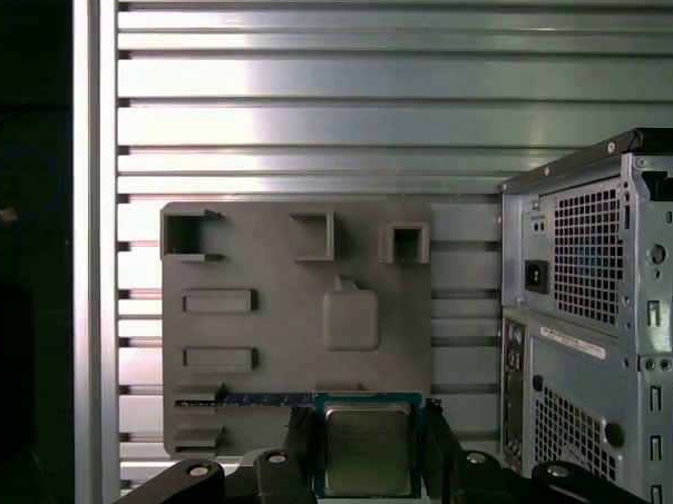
the surface at (149, 455) depth estimate: 37 centimeters
distance camera to the grey fixture plate at (296, 314): 36 centimeters
measured depth of the surface at (353, 463): 15 centimeters
the cpu at (368, 447) depth from viewpoint: 15 centimeters
Euclidean the grey fixture plate at (296, 314)–the surface at (353, 463): 22 centimeters
depth at the surface at (55, 254): 120 centimeters
less depth (the surface at (345, 16) vs the surface at (556, 173)): the surface at (556, 173)
